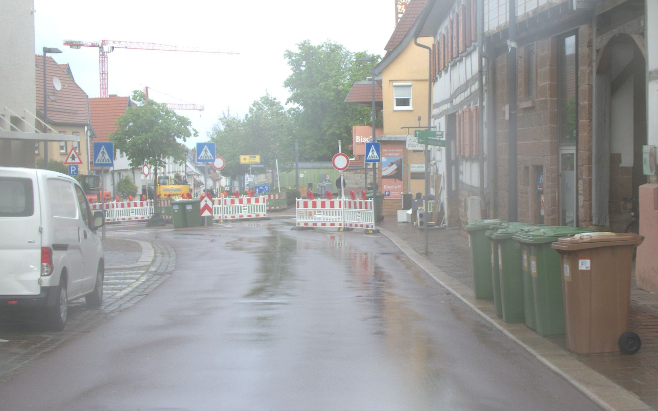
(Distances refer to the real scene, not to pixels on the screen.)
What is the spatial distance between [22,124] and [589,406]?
22.0 meters

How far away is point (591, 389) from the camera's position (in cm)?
886

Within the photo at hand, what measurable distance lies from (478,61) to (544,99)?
7391mm

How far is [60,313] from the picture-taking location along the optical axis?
41.8 feet

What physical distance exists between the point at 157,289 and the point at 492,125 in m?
11.4

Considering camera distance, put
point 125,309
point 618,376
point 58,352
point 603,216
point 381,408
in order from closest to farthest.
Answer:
point 381,408, point 618,376, point 58,352, point 125,309, point 603,216

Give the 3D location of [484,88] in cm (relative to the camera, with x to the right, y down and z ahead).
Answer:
(395, -283, 2955)

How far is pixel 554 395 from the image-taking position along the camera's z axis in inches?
350

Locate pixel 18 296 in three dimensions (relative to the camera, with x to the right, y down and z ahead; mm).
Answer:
(-3324, 1023, 12656)

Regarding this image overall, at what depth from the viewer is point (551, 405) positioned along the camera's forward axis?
8.49 metres

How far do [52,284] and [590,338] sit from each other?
5814 mm

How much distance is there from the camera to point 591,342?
10.3m

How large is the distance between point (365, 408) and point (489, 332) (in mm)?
4652

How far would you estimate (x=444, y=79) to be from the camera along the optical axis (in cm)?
4237

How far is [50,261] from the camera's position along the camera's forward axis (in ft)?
41.9

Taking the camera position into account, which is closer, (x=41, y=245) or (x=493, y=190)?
(x=41, y=245)

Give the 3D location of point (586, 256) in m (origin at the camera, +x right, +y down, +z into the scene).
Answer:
(2.28, 0.48, 10.29)

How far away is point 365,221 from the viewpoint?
38.4m

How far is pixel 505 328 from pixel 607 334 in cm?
287

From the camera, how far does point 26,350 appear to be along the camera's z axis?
12.6 meters

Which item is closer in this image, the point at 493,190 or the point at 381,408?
the point at 381,408

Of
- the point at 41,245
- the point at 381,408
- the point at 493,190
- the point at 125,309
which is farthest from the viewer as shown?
the point at 493,190

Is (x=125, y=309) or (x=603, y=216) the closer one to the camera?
(x=125, y=309)
